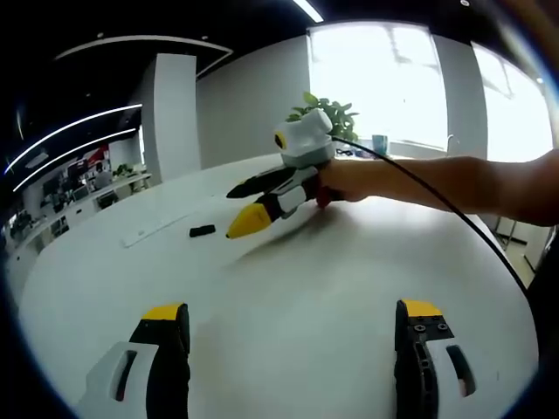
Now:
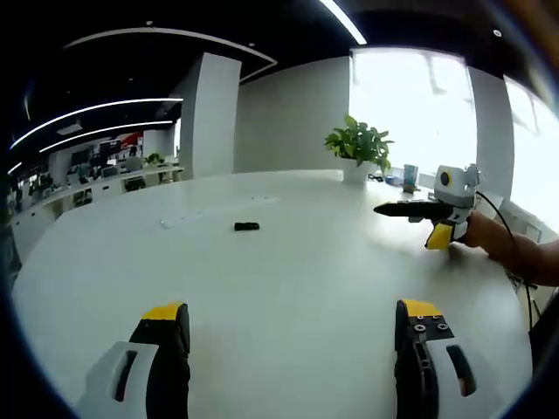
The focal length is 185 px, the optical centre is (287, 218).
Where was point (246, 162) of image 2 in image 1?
[213, 157]
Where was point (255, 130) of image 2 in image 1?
[217, 122]
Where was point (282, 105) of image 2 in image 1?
[242, 93]
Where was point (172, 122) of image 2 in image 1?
[135, 129]
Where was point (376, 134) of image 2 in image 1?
[339, 108]
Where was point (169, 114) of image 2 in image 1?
[131, 122]
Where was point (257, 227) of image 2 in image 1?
[213, 229]
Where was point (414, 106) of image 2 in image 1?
[377, 76]
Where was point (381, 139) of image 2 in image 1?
[344, 112]
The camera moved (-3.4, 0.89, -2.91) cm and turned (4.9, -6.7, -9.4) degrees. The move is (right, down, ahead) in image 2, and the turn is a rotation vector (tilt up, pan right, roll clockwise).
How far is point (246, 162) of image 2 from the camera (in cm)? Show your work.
Same point in image 1: (213, 157)
Lens distortion: too large to triangulate
Estimated depth ≈ 346.5 cm
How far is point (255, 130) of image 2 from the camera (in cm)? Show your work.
Same point in image 1: (217, 122)
Lens distortion: too large to triangulate
Estimated depth ≈ 315.6 cm
